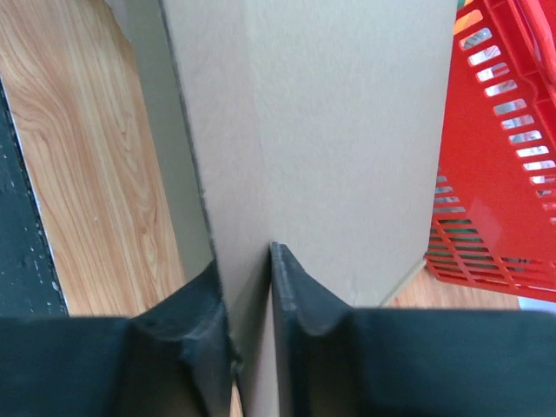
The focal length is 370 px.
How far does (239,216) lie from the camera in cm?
10.9

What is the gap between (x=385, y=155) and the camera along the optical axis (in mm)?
207

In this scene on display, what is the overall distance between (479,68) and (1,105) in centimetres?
37.3

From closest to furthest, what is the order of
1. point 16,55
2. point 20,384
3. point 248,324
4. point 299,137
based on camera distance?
point 20,384
point 248,324
point 299,137
point 16,55

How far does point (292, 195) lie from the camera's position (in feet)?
0.473

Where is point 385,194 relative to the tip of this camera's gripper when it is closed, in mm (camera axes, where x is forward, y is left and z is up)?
(66, -75, 25)

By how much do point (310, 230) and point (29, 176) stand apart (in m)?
0.237

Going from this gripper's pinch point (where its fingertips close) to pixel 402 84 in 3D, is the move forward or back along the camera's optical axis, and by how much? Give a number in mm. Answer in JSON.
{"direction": "forward", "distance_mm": 61}

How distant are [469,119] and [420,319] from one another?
356mm

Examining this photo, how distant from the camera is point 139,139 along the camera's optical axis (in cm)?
32.8

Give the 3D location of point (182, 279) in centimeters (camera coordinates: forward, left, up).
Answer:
(33.6, 8.8, -6.5)

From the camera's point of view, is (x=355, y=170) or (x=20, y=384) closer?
(x=20, y=384)

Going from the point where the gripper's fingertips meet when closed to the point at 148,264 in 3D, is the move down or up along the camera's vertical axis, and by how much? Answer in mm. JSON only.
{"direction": "down", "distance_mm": 32}

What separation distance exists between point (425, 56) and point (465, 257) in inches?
12.77

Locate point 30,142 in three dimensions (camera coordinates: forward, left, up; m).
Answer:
(0.276, 0.192, 0.052)

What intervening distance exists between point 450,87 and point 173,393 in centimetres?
35.3

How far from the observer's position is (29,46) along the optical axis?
283 millimetres

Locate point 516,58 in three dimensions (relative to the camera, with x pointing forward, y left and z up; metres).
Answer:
(0.276, -0.172, 0.108)

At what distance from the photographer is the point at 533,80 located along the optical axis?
27.9 centimetres

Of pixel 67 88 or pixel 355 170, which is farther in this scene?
pixel 67 88

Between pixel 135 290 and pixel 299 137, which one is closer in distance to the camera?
pixel 299 137

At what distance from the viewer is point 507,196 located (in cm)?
37.1

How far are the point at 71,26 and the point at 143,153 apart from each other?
12.1 centimetres

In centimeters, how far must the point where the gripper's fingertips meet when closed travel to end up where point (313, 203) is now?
3.6

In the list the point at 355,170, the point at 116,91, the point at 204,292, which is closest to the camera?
the point at 204,292

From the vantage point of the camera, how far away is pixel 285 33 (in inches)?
5.06

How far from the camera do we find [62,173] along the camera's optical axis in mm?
287
